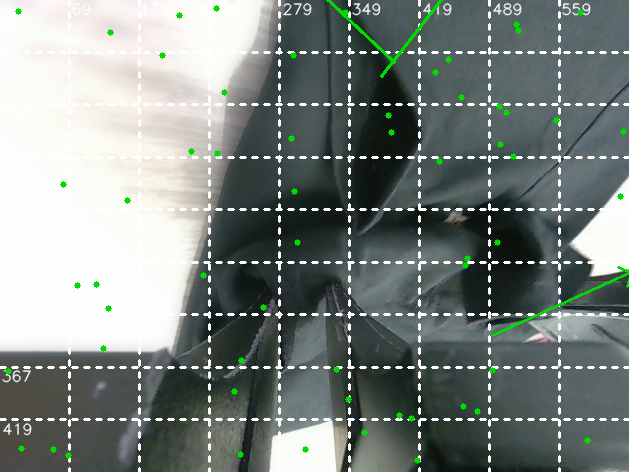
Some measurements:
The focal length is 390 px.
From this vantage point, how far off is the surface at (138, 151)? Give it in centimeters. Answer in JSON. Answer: {"estimate_cm": 11.8}
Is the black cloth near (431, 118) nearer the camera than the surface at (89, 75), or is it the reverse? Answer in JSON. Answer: {"estimate": "surface at (89, 75)"}
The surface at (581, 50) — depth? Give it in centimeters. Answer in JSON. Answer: {"estimate_cm": 16.6}
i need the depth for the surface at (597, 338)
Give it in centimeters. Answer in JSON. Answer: {"estimate_cm": 23.7}
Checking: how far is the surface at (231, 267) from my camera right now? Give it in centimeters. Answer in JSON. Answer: {"estimate_cm": 14.7}
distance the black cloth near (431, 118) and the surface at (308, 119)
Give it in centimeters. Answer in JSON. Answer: {"estimate_cm": 5.6}
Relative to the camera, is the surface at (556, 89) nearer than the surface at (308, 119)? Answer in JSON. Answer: {"estimate": false}
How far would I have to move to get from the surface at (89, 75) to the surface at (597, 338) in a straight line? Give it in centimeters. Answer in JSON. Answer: {"estimate_cm": 29.1}
